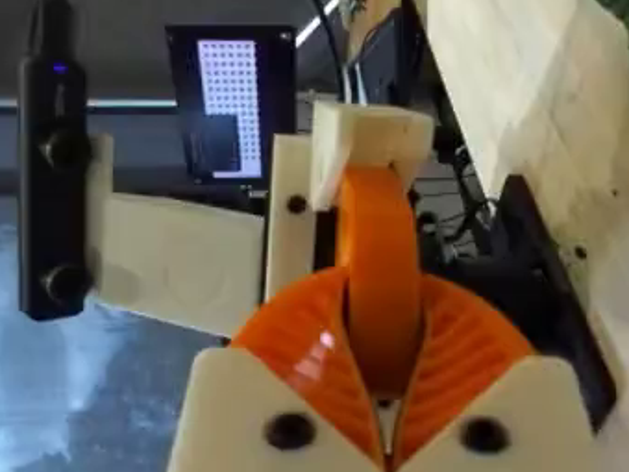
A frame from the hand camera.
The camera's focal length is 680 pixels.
Query: Quick one: depth of the spot at pixel column 596, row 317? [cm] Digits only.
Result: 39.0
Query: Quick one: depth of the spot at pixel column 287, row 432? [cm] Digits only.
Result: 13.9
Query: Quick one: depth of the spot at pixel column 60, row 372? [cm] Digits only.
Result: 260.0
Query: Quick one: depth of the spot at pixel column 102, row 204? [cm] Digits only.
Result: 32.7
Query: Quick one: depth of the spot at pixel column 156, row 287? [cm] Digits only.
Result: 32.7
Query: Quick one: depth of the spot at pixel column 530, row 417? [cm] Digits only.
Result: 14.1
Query: Depth of the spot at pixel column 459, row 74 from the viewer? [cm] Digits only.
Result: 66.0
